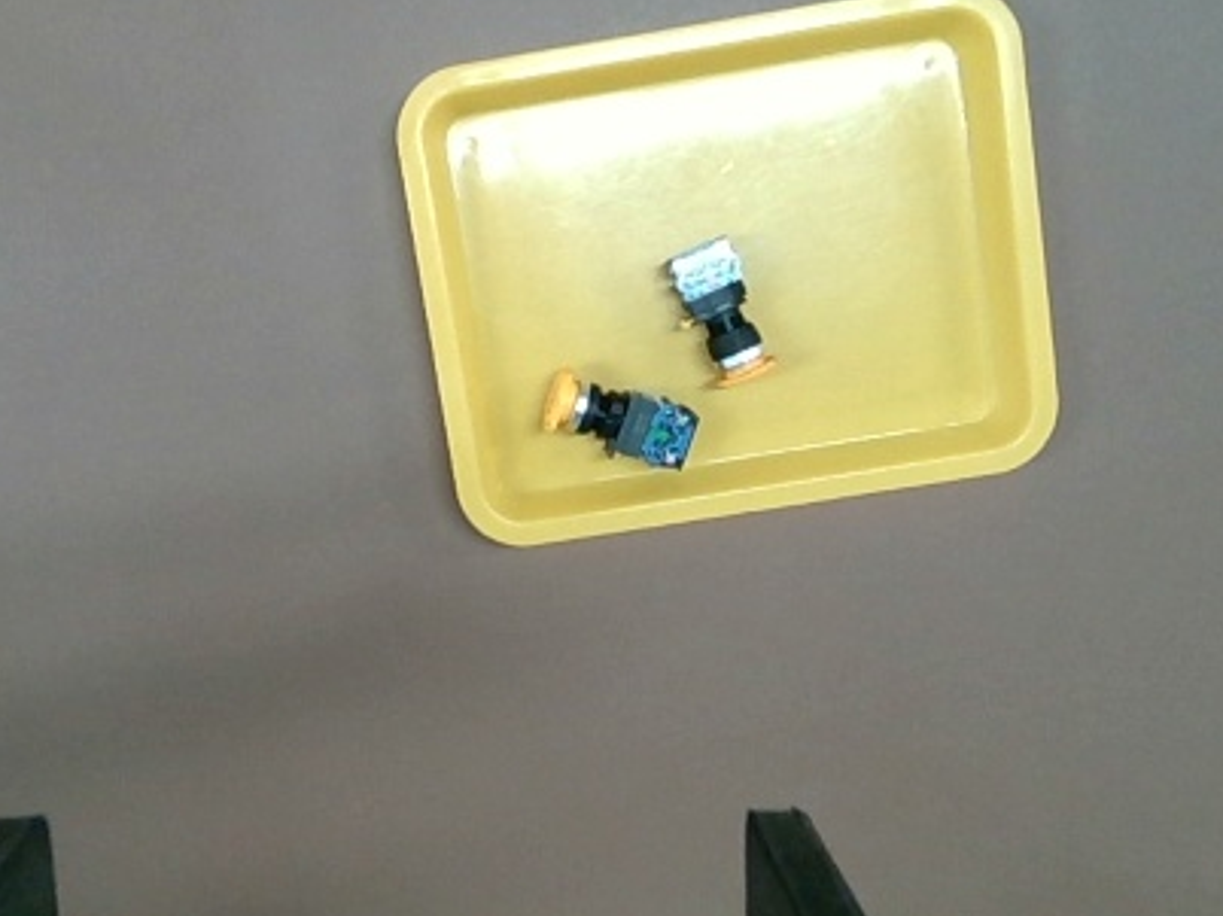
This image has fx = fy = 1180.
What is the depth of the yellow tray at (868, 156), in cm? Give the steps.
Physical size ≈ 33.4 cm
Edges: (428, 314), (1038, 218)
Size in pixels = sqrt((1038 - 428)^2 + (314 - 218)^2) = 618 px
Depth = focal length * physical size / size in pixels = 1180 * 33.4 / 618 = 63.8 cm
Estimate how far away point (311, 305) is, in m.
0.670
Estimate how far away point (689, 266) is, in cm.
63.2
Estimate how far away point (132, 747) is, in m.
0.712
